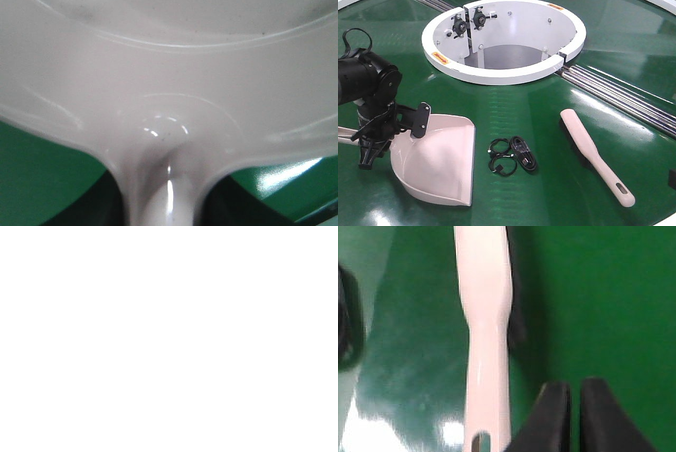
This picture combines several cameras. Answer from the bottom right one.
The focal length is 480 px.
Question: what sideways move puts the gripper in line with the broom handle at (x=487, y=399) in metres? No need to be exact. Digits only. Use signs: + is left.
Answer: 0.04

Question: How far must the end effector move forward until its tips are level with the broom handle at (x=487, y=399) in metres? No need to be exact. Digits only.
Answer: 0.12

